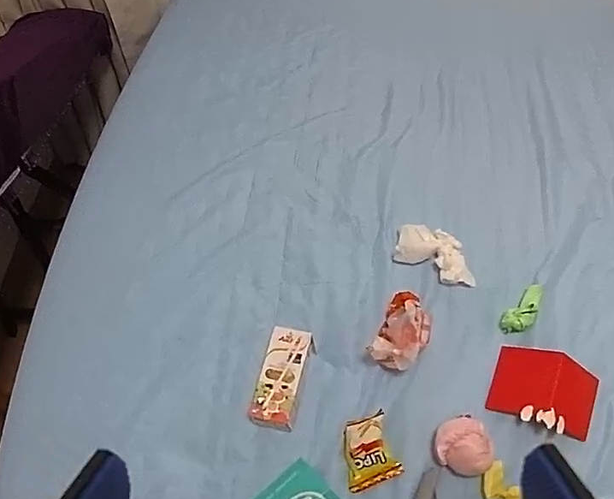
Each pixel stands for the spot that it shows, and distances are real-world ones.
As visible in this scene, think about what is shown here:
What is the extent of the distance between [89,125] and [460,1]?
1.032 meters

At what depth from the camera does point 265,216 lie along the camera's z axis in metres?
0.768

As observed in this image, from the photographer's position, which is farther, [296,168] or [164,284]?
[296,168]

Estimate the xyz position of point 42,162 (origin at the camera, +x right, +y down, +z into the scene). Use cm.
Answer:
(-58.9, -20.8, 105.8)

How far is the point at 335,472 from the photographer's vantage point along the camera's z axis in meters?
0.565

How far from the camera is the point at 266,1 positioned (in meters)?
1.115

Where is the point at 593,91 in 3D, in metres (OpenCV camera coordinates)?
(0.550, -0.324, 0.880)

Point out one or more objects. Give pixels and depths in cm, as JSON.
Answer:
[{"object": "green scrap", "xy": [522, 308], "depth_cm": 63.3}, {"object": "red-white crumpled wrapper", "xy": [400, 332], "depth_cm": 59.2}, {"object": "white tissue", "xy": [434, 252], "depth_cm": 68.4}, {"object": "yellow bow", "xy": [501, 486], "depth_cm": 53.0}, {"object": "blue bed sheet", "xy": [407, 115], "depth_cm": 85.7}, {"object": "pink ball", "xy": [463, 445], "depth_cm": 52.8}]

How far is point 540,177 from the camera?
768mm

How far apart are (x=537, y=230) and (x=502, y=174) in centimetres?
11.3

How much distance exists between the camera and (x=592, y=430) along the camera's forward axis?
21.94 inches

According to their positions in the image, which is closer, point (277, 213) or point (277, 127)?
point (277, 213)

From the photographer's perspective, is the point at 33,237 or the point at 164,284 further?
the point at 33,237

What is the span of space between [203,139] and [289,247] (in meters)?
0.278

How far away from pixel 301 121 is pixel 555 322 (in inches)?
20.24

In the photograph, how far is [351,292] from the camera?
689mm

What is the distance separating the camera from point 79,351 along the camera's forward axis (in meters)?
0.682

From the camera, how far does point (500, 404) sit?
578 millimetres
